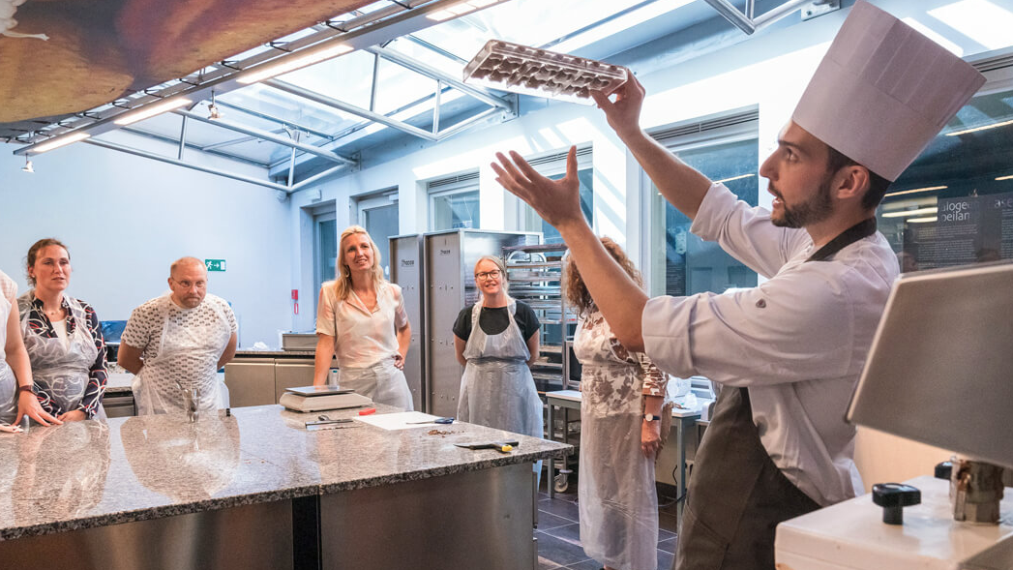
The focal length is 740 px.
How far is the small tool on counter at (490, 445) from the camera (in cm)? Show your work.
Opposite edges: (456, 447), (519, 443)
Actual size ≈ 19.4 cm
Apparent size = √((519 - 456)² + (447 - 443)²) = 63 px
Distance from the camera = focal length × actual size / apparent size = 740 × 19.4 / 63 = 227.9 cm
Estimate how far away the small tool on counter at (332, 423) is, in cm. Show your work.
Opposite edges: (305, 423), (353, 420)
Actual size ≈ 18.2 cm
Apparent size = √((353 - 305)² + (423 - 420)²) = 48 px
Distance from the camera = focal length × actual size / apparent size = 740 × 18.2 / 48 = 280.6 cm
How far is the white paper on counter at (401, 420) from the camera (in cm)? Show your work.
Opposite edges: (367, 423), (437, 416)
Actual size ≈ 27.1 cm
Apparent size = √((437 - 367)² + (423 - 416)²) = 70 px
Distance from the camera = focal length × actual size / apparent size = 740 × 27.1 / 70 = 286.5 cm
